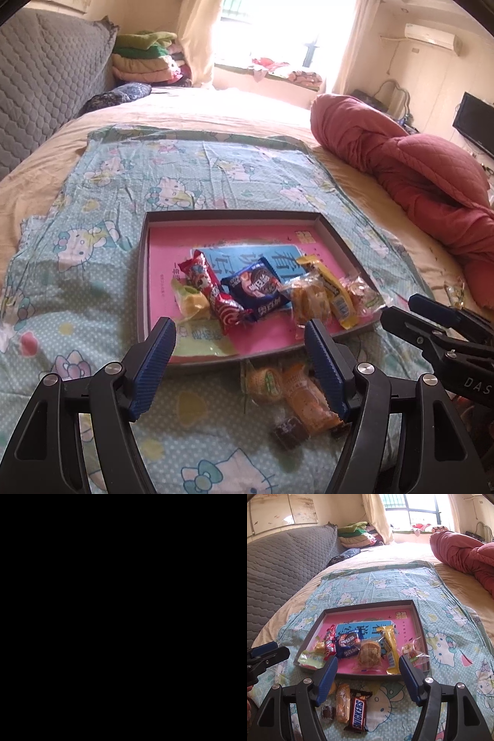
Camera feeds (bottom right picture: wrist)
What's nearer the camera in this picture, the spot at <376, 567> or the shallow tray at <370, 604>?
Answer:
the shallow tray at <370, 604>
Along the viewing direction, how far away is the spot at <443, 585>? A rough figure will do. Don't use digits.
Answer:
four hundred thirty-four millimetres
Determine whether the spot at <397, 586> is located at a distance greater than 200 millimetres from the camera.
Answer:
yes
